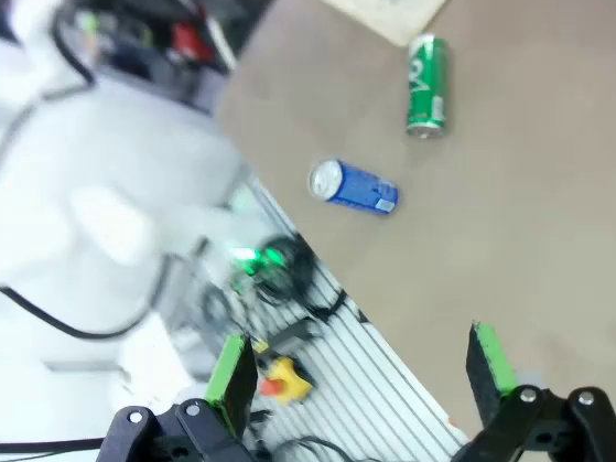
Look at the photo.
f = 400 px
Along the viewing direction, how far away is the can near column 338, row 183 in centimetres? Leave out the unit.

44.6

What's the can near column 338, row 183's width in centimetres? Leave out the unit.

4.6

